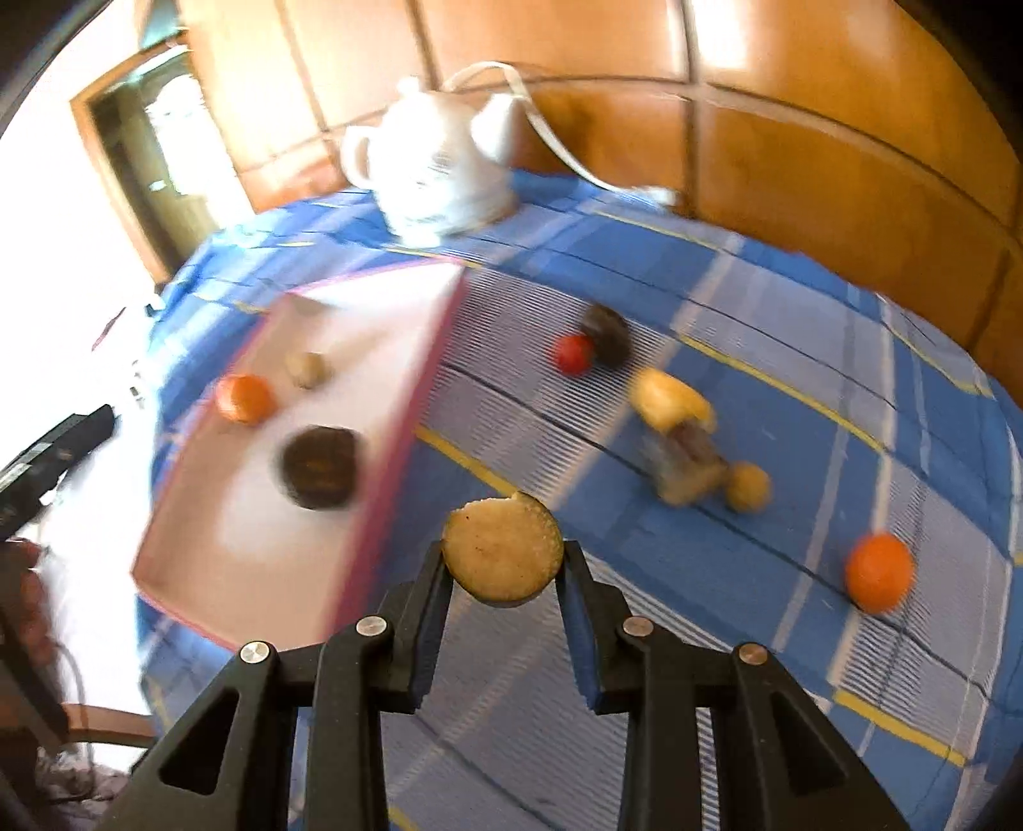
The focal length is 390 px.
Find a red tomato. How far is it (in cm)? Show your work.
Position in the image: (573, 350)
Edges: (573, 334), (573, 376)
Size in the image = 376 - 334 = 42 px
Real size ≈ 2.5 cm
Depth = focal length × real size / size in the image = 390 × 2.5 / 42 = 23.2 cm
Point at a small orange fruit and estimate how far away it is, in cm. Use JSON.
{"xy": [247, 399], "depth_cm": 23.5}
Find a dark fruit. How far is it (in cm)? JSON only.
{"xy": [601, 324], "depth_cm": 21.2}
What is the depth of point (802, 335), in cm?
22.6
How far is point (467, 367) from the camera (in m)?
0.254
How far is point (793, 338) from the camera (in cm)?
22.6
